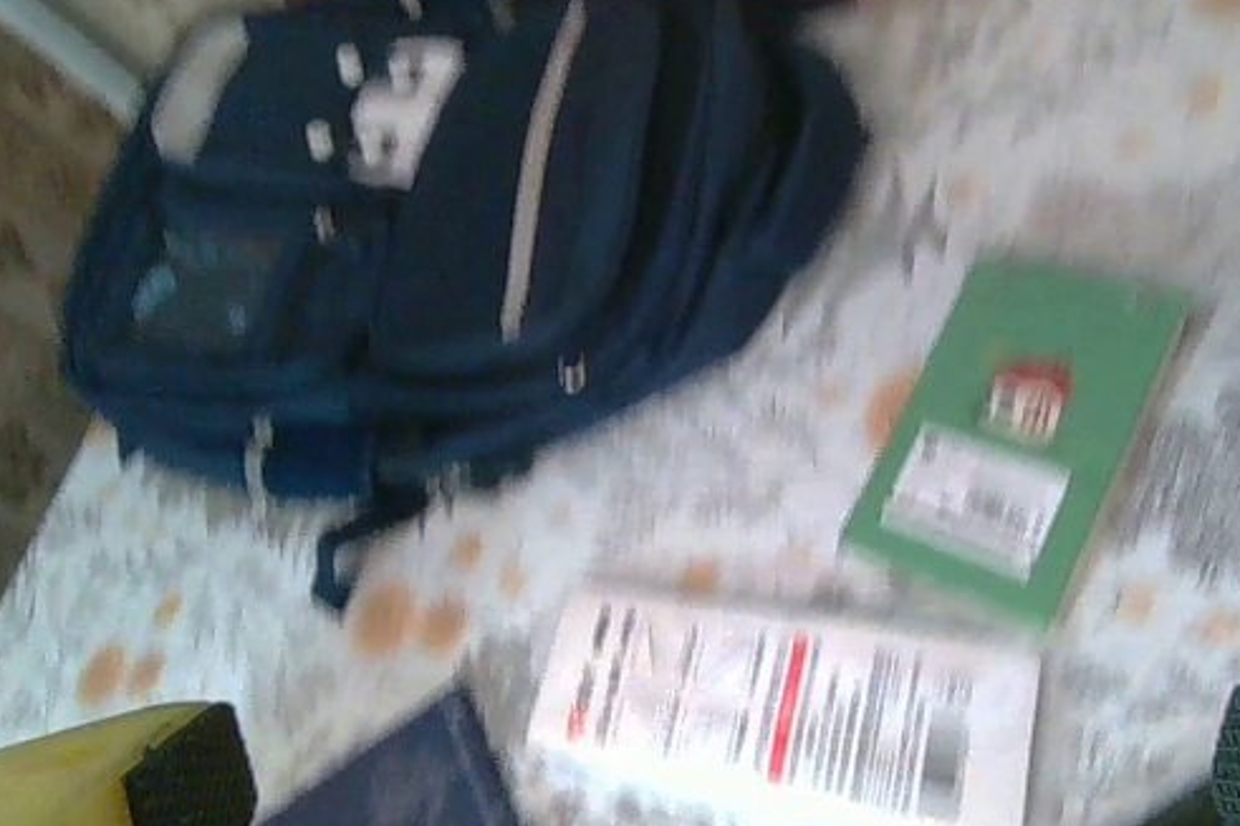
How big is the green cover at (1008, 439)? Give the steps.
Actual size: about 14.3 cm
Endpoints: (944, 584), (1084, 273)
Apparent size = sqrt((1084 - 944)^2 + (584 - 273)^2) = 341 px
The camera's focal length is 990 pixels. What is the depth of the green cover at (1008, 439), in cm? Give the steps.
Distance = focal length * actual size / apparent size = 990 * 14.3 / 341 = 41.5 cm
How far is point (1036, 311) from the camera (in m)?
0.414
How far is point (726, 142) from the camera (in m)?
0.474
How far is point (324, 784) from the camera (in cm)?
45.3
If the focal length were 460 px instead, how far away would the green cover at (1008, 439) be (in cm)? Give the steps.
Distance = focal length * actual size / apparent size = 460 * 14.3 / 341 = 19.3 cm
